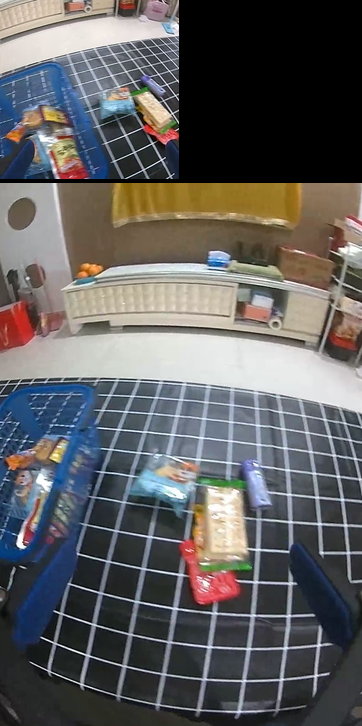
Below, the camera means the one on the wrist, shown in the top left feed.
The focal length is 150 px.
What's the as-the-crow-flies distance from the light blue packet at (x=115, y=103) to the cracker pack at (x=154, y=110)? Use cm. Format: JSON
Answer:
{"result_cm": 10.3}
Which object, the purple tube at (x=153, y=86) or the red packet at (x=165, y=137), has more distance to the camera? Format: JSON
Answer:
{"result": "purple tube"}
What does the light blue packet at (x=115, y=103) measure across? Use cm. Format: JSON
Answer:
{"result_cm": 8.4}
